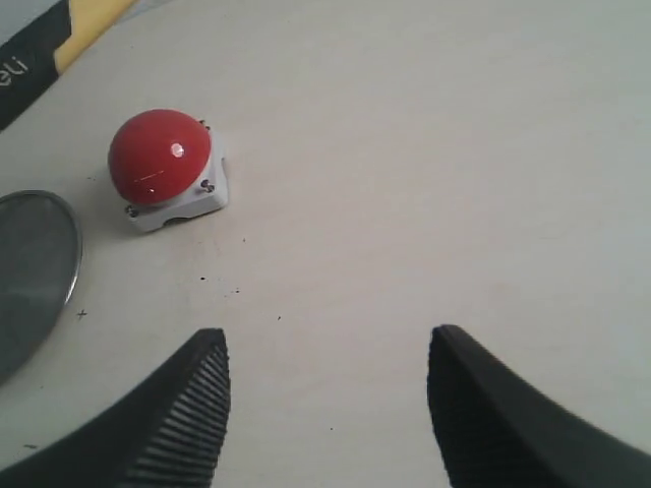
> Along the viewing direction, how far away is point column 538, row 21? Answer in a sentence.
It's 16.4 in away.
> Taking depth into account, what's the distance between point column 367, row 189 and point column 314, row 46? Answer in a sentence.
They're about 7.1 in apart.
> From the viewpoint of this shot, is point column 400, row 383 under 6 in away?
No
